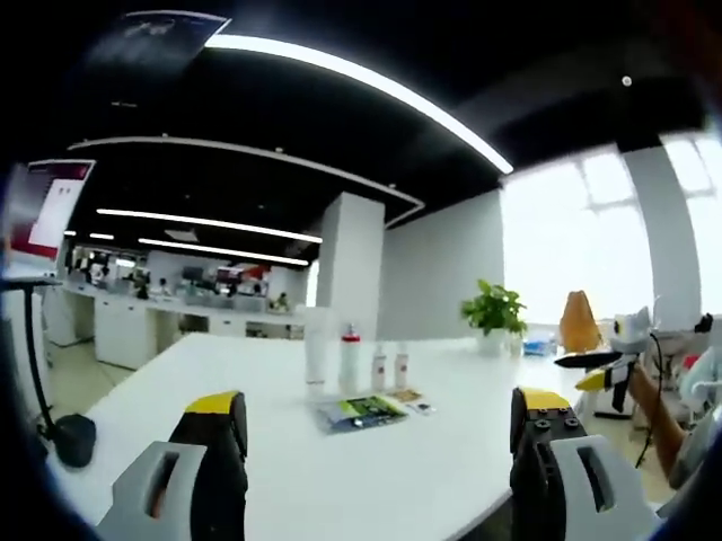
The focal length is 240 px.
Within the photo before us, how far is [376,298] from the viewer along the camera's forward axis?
10.789 ft

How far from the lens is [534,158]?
2.18 m

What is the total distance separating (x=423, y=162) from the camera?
2.77m

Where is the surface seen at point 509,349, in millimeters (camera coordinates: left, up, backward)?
(-656, -318, -996)

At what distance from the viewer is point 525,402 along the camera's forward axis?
0.259ft

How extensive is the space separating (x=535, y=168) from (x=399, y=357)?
3049 millimetres

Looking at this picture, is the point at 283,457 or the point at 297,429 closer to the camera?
the point at 283,457

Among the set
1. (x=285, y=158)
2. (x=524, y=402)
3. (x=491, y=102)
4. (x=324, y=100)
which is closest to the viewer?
(x=524, y=402)

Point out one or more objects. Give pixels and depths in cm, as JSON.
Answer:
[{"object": "skincare bottles", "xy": [352, 361], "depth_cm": 50.3}, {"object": "white table", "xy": [339, 473], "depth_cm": 19.8}]

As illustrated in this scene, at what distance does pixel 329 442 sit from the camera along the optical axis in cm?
26.8

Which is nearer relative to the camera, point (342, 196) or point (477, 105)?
point (477, 105)

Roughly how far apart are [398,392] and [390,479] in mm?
316

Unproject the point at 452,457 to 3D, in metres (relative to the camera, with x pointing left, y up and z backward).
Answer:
(-0.100, -0.219, -0.233)

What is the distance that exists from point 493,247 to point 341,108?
240.4 centimetres

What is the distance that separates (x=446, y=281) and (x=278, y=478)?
11.037 ft

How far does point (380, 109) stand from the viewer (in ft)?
6.47

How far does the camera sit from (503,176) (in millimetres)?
2640

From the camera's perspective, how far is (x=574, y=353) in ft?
2.78
